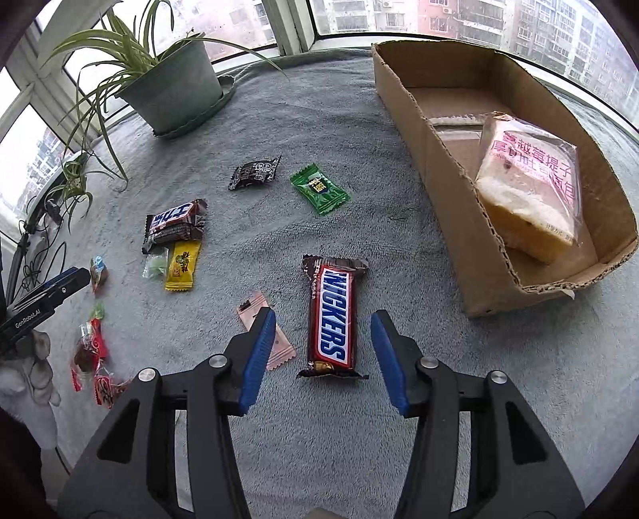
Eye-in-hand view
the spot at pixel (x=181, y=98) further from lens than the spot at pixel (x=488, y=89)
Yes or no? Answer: Yes
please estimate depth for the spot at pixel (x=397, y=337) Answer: ~91 millimeters
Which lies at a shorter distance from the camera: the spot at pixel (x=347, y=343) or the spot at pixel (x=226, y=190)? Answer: The spot at pixel (x=347, y=343)
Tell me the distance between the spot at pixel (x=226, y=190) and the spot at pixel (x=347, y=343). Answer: ~169 millimeters
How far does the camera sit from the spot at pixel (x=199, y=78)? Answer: ~235 millimeters
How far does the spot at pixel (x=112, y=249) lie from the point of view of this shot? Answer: ~221 millimeters
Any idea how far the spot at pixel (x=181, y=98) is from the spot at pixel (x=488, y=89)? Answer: ~389 millimeters
